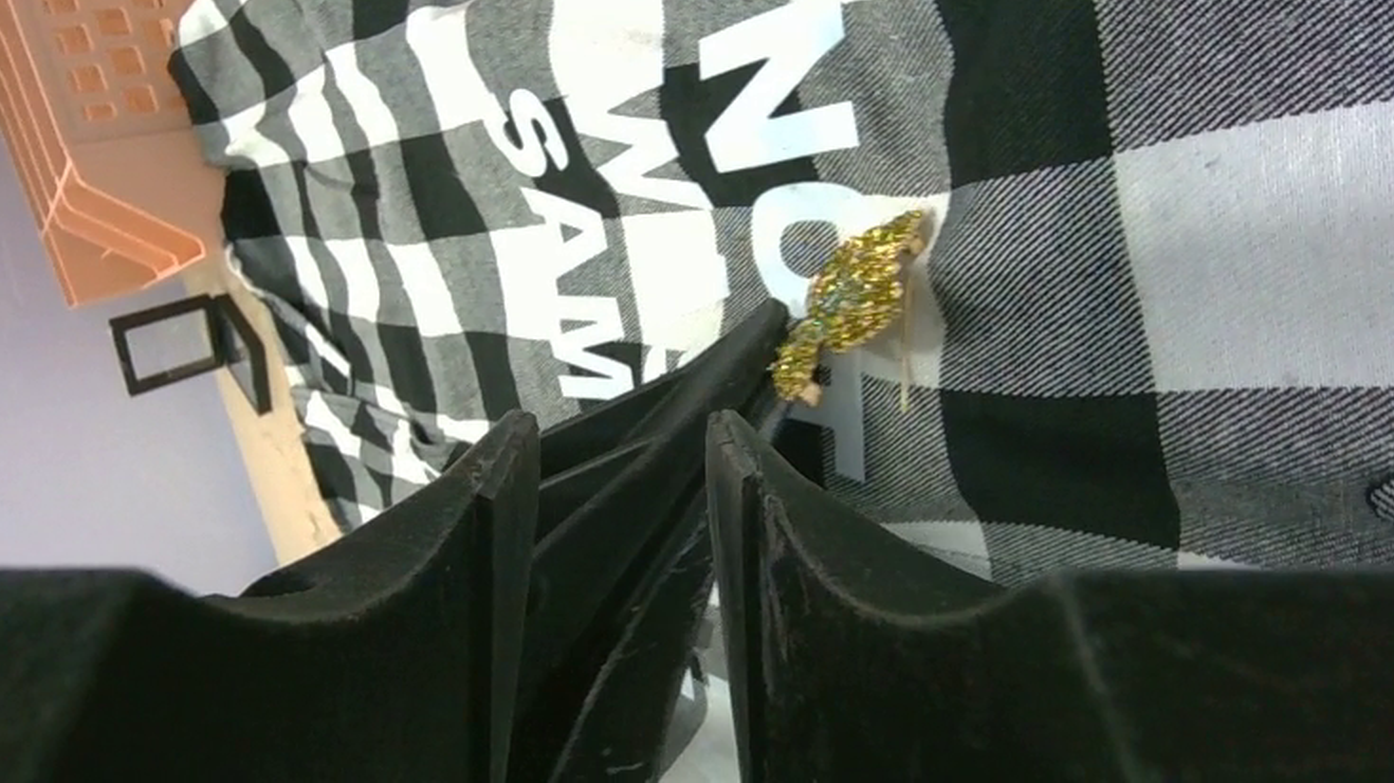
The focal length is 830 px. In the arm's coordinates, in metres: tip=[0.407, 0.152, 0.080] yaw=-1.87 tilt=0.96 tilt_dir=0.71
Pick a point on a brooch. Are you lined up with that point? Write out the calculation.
Brooch: pixel (850, 294)
Going straight down, the gripper lands at: (776, 360)
Gap right in the picture ≈ 0.011 m
Gap up in the picture ≈ 0.016 m
Picture right, in the arm's axes = (cos(yaw), sin(yaw)) = (cos(-1.87), sin(-1.87)) = (-0.295, -0.956)
Picture up, in the arm's axes = (-sin(yaw), cos(yaw)) = (0.956, -0.295)
Move = gap right · picture right + gap up · picture up = 0.011 · (-0.295, -0.956) + 0.016 · (0.956, -0.295) = (0.012, -0.015) m
New position = tip + move = (0.407, 0.152) + (0.012, -0.015) = (0.419, 0.137) m
Distance to move = √(0.012² + (-0.015)²) = 0.019 m
Lined up (within 0.02 m)? 0.019 < 0.02, so yes
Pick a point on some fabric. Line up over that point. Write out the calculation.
Fabric: pixel (1250, 251)
Going straight down, the gripper lands at: (776, 360)
Gap right in the picture ≈ 0.071 m
Gap up in the picture ≈ 0.039 m
Picture right, in the arm's axes = (cos(yaw), sin(yaw)) = (cos(-1.87), sin(-1.87)) = (-0.295, -0.956)
Picture up, in the arm's axes = (-sin(yaw), cos(yaw)) = (0.956, -0.295)
Move = gap right · picture right + gap up · picture up = 0.071 · (-0.295, -0.956) + 0.039 · (0.956, -0.295) = (0.016, -0.079) m
New position = tip + move = (0.407, 0.152) + (0.016, -0.079) = (0.423, 0.073) m
Distance to move = √(0.016² + (-0.079)²) = 0.081 m
Lined up before the move (within 0.02 m)? 0.081 ≥ 0.02, so no
